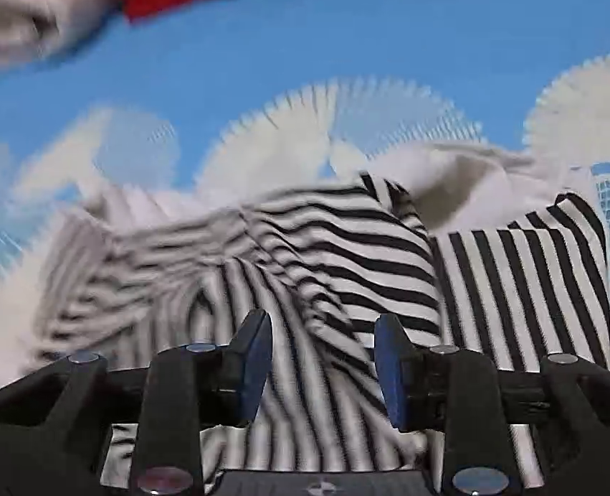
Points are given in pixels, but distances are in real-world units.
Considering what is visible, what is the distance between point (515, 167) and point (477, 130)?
0.056 metres

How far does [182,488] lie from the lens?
5.8 centimetres

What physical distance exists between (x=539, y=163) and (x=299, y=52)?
12.54 inches

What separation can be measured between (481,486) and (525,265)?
292 mm

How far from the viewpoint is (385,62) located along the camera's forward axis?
0.528 metres

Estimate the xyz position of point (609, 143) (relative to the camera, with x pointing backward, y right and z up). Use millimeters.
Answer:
(-375, 244, 80)

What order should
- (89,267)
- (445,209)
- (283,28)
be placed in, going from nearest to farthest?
(445,209), (89,267), (283,28)

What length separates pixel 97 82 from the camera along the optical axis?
0.712m

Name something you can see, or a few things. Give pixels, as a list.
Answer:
- small black-and-white striped garment (330, 249)

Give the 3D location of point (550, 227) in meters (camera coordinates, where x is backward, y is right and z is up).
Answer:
(-0.333, 0.163, 0.011)

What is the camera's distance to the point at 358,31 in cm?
57.7

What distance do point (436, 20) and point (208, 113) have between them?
0.898 ft

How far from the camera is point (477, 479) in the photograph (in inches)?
2.32

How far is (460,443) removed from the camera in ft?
0.222

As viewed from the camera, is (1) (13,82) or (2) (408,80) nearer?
(2) (408,80)

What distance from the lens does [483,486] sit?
5.7cm

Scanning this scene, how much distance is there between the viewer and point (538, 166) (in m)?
0.388

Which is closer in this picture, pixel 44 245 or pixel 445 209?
pixel 445 209
